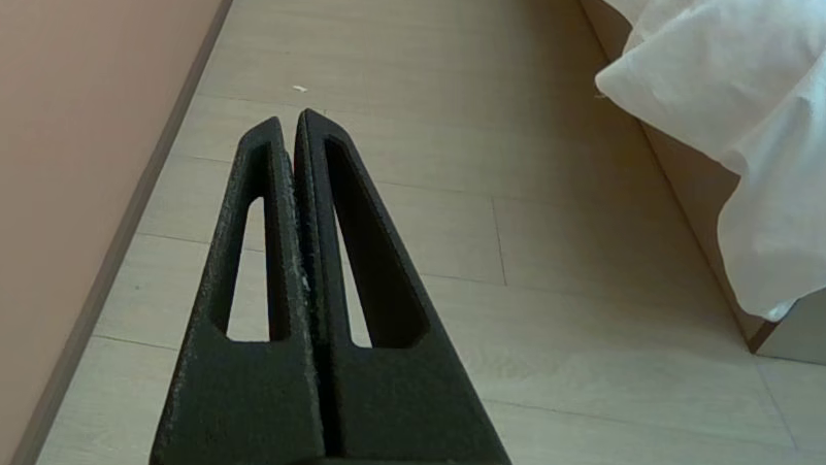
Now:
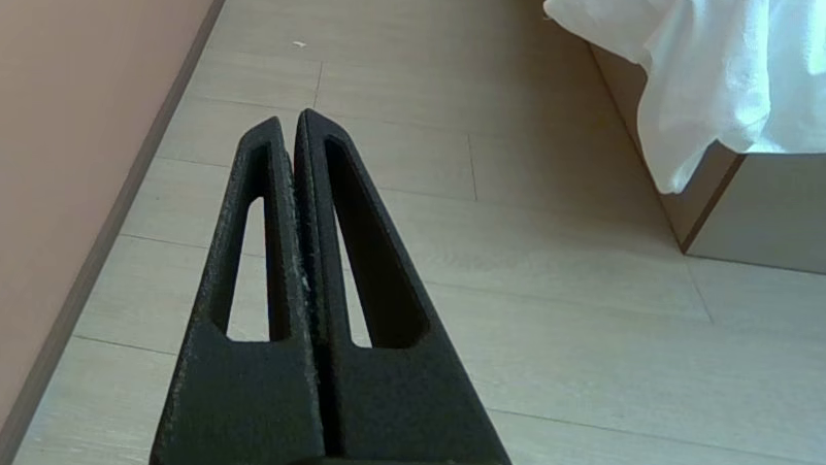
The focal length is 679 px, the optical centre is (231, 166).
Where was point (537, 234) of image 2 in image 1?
[579, 329]
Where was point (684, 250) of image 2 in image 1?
[753, 348]
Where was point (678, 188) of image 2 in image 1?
[774, 317]
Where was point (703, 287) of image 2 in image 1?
[780, 398]
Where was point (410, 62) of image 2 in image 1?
[424, 109]
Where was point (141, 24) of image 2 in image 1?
[115, 90]
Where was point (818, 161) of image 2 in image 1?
out of view
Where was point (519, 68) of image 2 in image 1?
[545, 115]
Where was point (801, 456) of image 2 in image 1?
out of view
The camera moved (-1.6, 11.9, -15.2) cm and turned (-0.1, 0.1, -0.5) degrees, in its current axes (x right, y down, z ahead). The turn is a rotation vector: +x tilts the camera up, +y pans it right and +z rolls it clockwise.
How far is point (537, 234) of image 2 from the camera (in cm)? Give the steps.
Match in image 1: (579, 329)
Lens distortion: small
Without the rotation = (579, 329) rotated by (0.1, -0.1, 0.5) degrees = (576, 331)
Parallax in y = 331 - 234 = 97 px
Pixels from centre = 331 - 166 = 165 px
Depth = (focal length * move down - pixels from centre * move ahead) / parallax = (679 * 11.9 - 165 * (-15.2)) / 97 = (8080.1 - (-2508)) / 97 = 10588.1 / 97 = 109.2 cm
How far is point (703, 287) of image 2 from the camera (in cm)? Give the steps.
Match in image 1: (780, 398)
Lens distortion: small
Without the rotation = (780, 398) rotated by (0.1, -0.1, 0.5) degrees = (776, 401)
Parallax in y = 401 - 287 = 114 px
Pixels from centre = 401 - 166 = 235 px
Depth = (focal length * move down - pixels from centre * move ahead) / parallax = (679 * 11.9 - 235 * (-15.2)) / 114 = (8080.1 - (-3572)) / 114 = 11652.1 / 114 = 102.2 cm
